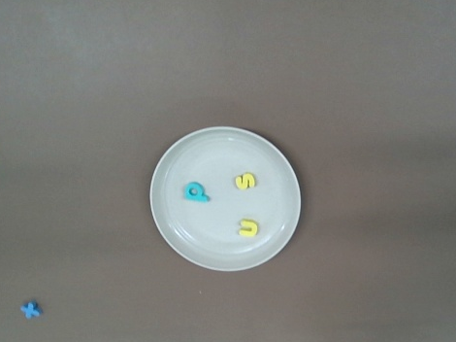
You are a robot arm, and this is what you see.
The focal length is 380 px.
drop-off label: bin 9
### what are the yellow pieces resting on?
they're on the pale round plate.

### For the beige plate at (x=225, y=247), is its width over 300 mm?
Nope

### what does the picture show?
it shows a few small colorful letter-shaped pieces, most of them on a pale round plate, seen from above.

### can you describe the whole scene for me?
a round, pale plate sits on a plain brownish-grey surface, with one teal and two yellow letter-shaped pieces on it. a small blue piece shaped like an x or plus lies off by itself toward the bottom left.

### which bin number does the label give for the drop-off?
bin 9

